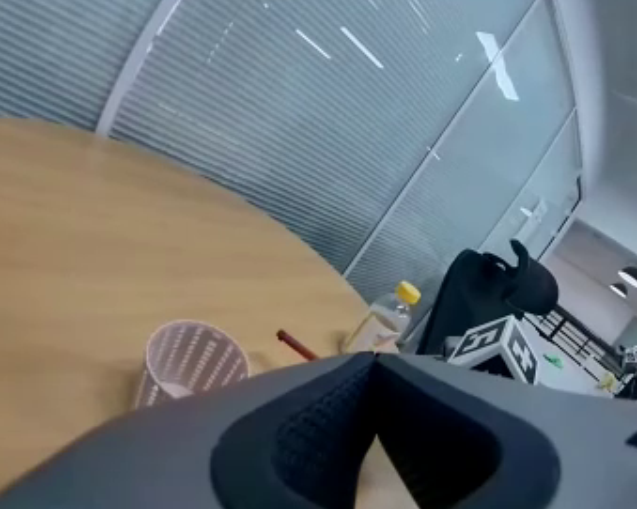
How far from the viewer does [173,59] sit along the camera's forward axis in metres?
0.620

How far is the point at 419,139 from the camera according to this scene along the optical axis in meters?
1.071

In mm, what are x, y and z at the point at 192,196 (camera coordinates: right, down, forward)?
(-313, -137, 682)

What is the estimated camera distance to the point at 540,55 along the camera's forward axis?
0.985m

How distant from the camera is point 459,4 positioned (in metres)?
0.729

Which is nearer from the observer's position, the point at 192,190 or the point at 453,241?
the point at 192,190

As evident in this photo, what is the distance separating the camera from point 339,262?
133.1 centimetres

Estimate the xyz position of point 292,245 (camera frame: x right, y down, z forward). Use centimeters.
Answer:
(-7.2, -2.5, 78.3)

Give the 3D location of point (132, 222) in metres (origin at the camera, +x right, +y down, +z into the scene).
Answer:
(-0.327, -0.048, 0.469)

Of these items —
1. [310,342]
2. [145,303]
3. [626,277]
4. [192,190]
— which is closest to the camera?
[145,303]

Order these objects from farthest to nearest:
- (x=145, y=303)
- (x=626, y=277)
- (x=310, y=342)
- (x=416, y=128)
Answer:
(x=626, y=277)
(x=416, y=128)
(x=310, y=342)
(x=145, y=303)

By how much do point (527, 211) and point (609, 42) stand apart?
155.2 centimetres

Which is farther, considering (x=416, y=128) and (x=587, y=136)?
(x=587, y=136)

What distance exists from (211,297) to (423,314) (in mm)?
1902

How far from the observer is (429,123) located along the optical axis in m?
1.033

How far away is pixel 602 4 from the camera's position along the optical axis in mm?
828

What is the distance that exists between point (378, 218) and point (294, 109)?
635 millimetres

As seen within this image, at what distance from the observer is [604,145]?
1890 millimetres

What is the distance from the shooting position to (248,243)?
65.5cm

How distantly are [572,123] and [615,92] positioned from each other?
35.44 inches

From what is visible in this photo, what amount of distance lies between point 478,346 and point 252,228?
60.3 centimetres

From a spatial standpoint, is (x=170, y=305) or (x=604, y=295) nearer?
(x=170, y=305)

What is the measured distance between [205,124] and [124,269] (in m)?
0.549
